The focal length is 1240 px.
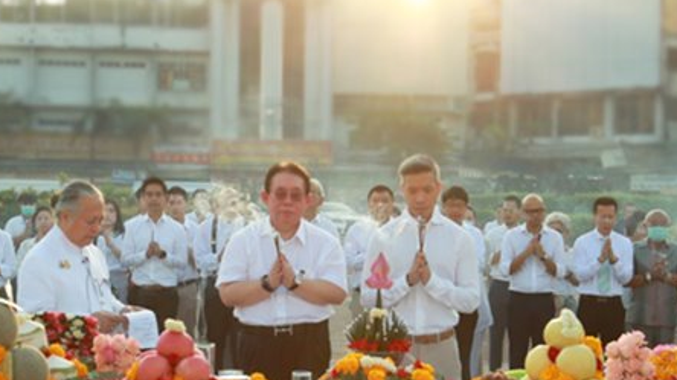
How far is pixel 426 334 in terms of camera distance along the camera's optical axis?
5467mm

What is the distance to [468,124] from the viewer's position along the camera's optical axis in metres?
65.4

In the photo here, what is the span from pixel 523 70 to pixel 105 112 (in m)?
20.9

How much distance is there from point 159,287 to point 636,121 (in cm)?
5086

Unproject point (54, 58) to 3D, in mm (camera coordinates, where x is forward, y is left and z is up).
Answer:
(59327, 13553, 6246)

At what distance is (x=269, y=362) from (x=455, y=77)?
2374 inches

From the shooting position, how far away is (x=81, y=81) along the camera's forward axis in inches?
2345

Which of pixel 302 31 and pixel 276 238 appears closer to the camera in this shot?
pixel 276 238

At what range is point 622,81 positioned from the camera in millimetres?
59056

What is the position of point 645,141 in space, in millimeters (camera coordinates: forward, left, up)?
(57267, -14057, 2225)

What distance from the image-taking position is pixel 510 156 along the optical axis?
6000cm

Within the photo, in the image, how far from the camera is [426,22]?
64.7 metres

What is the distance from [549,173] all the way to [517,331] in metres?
47.3

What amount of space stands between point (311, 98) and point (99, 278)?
189 feet

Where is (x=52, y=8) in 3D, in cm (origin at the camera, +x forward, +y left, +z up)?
(5958, 1366, 866)

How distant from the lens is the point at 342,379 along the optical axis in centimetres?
358

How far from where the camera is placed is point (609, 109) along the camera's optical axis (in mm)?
59908

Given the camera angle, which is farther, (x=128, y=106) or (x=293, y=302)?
(x=128, y=106)

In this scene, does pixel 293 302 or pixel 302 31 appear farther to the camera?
pixel 302 31

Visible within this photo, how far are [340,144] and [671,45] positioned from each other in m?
16.7

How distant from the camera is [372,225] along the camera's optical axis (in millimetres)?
9971
